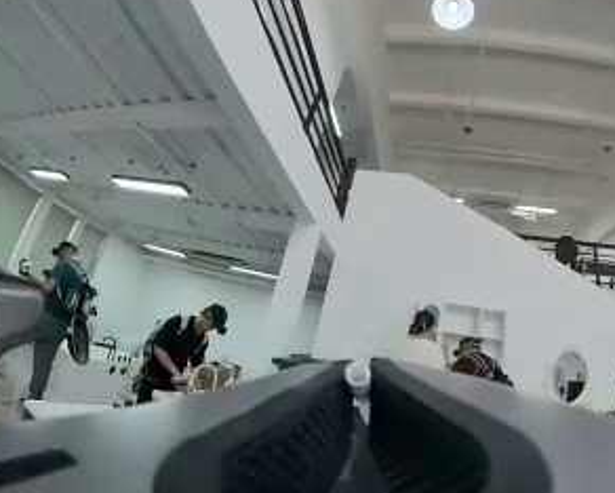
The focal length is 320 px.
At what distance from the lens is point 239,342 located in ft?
22.546

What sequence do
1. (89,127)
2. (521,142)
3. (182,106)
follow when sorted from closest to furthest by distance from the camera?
(182,106), (89,127), (521,142)

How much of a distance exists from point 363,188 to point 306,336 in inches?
128.19

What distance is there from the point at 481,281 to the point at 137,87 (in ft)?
13.776

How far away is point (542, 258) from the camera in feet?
11.427

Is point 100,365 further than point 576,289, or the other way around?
point 100,365

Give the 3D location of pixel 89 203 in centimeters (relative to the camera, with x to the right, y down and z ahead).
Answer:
(-467.6, -80.1, 627.4)

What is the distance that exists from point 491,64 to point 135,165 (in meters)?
6.332

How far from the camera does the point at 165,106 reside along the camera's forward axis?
2497 mm

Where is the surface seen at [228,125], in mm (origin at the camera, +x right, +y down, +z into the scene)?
(-620, -905, 2315)

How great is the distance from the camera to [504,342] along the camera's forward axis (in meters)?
3.247

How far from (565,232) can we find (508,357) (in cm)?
773.5

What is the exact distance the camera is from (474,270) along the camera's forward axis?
3643 mm

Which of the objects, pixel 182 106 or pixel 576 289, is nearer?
pixel 182 106

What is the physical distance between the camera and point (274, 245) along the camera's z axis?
5706mm

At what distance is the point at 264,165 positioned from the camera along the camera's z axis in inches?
102.49

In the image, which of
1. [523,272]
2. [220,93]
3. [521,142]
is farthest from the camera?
[521,142]

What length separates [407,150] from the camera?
7.812 m

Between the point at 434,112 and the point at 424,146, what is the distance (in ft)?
3.881

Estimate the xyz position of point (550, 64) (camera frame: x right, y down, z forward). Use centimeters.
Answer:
(450.1, -337.2, 428.8)

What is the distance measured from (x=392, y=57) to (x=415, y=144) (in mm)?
2536

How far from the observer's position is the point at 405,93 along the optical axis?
6.232 meters

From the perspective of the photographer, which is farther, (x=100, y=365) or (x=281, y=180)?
(x=100, y=365)
